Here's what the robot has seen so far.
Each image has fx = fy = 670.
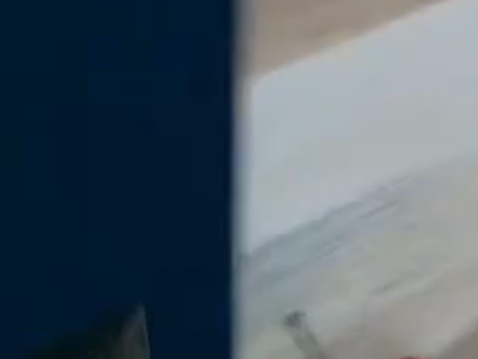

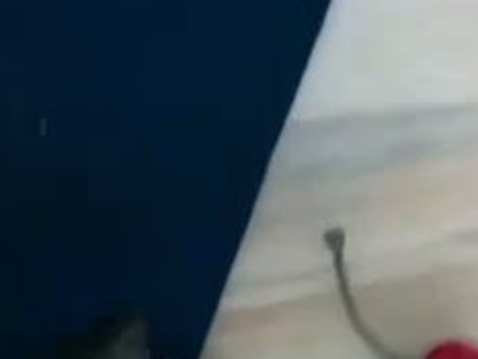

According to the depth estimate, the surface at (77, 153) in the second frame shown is 12 cm from the camera.
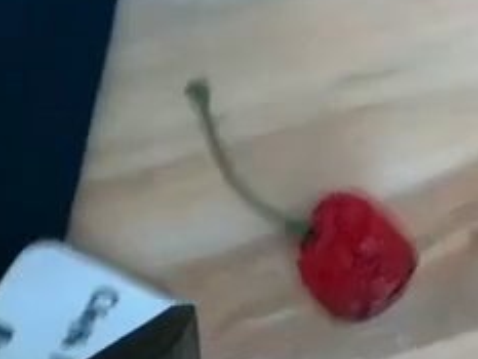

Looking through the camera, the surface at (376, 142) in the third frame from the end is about 19 cm away.
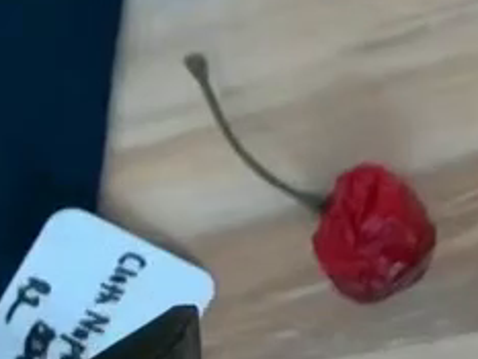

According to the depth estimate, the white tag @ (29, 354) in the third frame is 12 cm from the camera.
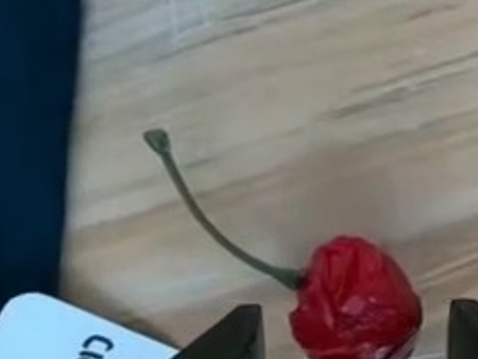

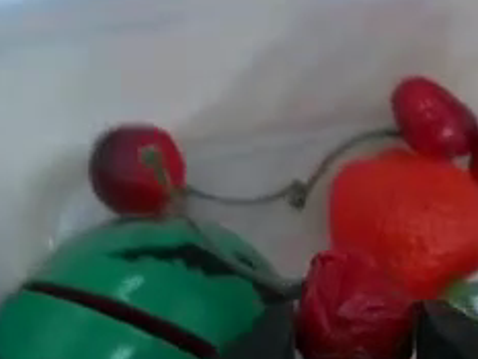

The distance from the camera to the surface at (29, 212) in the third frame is 12 cm.
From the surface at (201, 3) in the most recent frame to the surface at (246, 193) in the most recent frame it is 5 cm.
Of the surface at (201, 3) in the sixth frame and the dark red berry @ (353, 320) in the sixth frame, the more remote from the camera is the surface at (201, 3) in the sixth frame.
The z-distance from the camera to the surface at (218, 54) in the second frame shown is 12 cm.
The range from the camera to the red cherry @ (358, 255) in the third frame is 12 cm.
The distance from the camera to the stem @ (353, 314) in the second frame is 13 cm.
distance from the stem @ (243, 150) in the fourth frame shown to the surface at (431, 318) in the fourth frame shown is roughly 5 cm
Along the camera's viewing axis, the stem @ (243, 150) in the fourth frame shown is 12 cm out.
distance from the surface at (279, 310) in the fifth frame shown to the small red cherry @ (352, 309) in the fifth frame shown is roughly 2 cm
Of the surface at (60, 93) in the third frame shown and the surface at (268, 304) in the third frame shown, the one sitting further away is the surface at (268, 304) in the third frame shown.
